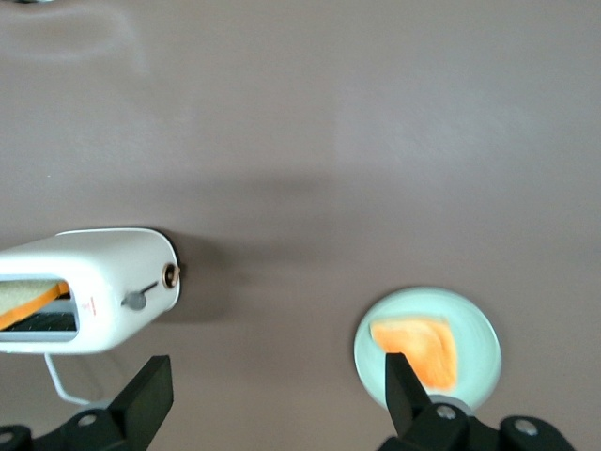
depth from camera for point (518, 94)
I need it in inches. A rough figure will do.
Roughly 18 inches.
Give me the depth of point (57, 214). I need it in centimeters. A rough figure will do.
It's about 59 centimeters away.
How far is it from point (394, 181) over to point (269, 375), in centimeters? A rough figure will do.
It comes to 36 centimeters.
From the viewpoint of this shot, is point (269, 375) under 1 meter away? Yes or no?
yes
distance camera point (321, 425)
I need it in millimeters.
Point (321, 425) sits about 583 millimeters away.
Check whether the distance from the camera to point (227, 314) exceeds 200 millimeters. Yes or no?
yes
